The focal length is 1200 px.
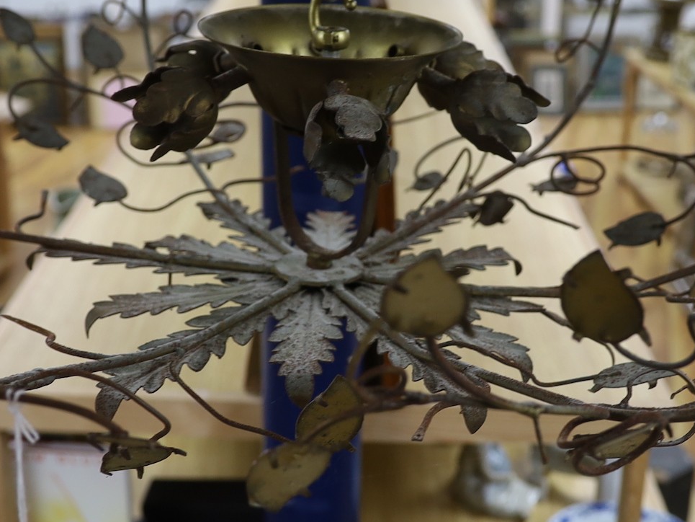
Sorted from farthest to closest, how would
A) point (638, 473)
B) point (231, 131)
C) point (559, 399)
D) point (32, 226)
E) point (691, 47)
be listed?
point (691, 47), point (32, 226), point (638, 473), point (231, 131), point (559, 399)

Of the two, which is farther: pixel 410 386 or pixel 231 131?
pixel 410 386

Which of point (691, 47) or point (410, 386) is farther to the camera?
point (691, 47)

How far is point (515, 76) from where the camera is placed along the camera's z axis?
72 centimetres

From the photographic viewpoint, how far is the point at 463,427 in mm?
1230

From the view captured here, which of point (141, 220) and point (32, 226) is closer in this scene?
point (141, 220)

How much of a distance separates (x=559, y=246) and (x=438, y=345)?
79cm

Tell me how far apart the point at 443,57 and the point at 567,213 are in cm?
82

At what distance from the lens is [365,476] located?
194 cm

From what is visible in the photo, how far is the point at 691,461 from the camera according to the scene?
87.8 inches

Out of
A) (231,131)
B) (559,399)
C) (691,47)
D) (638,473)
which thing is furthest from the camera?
(691,47)

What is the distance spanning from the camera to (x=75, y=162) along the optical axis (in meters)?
6.75

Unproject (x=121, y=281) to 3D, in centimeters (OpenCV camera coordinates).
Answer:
(-26, 2, 138)

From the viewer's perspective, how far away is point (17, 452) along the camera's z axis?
774 millimetres

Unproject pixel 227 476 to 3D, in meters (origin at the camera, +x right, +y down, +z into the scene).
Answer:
(-0.17, 0.31, 1.75)

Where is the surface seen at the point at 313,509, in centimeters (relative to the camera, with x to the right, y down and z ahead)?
(-3, 26, 124)

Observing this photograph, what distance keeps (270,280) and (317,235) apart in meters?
0.14

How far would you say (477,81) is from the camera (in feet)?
2.29

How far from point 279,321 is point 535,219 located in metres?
0.71

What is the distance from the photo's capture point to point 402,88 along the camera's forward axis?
2.31 feet

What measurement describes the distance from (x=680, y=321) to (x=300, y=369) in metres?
2.85

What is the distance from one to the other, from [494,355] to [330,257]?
13 centimetres

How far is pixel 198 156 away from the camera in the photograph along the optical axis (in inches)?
43.9
